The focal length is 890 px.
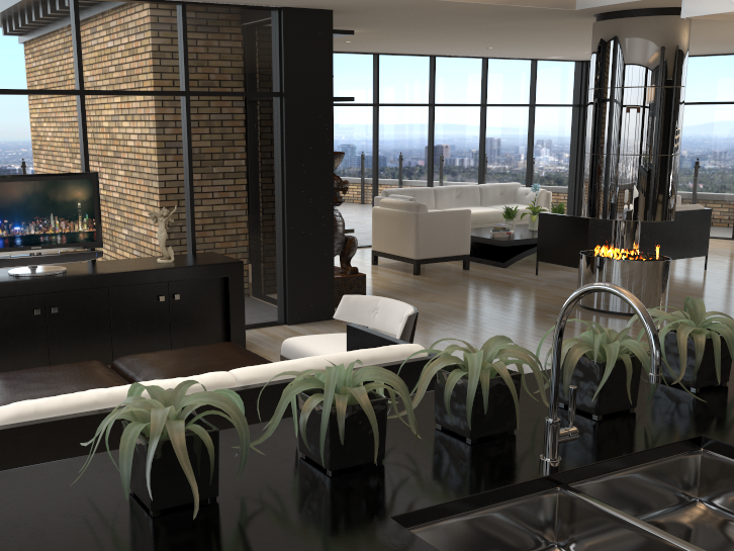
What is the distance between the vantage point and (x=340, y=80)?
12.6 m

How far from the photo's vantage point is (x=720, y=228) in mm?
14075

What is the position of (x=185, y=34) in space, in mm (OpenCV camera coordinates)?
(-1457, -1922, 7238)

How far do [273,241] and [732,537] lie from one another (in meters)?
6.26

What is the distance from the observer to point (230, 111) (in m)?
7.59

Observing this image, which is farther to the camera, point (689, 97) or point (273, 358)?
point (689, 97)

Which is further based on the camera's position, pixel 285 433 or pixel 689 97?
pixel 689 97

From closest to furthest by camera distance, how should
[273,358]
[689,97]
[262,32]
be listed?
[273,358] < [262,32] < [689,97]

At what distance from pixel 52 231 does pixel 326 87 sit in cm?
277

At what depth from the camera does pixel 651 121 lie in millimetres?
8154

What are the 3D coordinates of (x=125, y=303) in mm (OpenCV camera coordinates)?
(-1803, 211, 6603)

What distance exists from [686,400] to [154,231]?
567cm

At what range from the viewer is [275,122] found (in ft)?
25.7

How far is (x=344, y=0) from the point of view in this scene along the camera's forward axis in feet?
23.9

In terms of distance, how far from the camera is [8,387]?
4.48m

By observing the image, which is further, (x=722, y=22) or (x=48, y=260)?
(x=722, y=22)

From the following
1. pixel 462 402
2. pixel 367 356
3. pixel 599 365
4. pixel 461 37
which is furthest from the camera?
pixel 461 37

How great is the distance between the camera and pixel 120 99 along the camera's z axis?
708 centimetres

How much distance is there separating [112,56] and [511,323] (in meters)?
4.11

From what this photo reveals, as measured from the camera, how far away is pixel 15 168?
672 cm

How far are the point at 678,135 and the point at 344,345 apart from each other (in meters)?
4.34

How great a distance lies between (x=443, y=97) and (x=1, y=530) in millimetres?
12547

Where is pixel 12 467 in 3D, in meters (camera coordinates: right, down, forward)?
(-1.27, 0.69, 3.10)
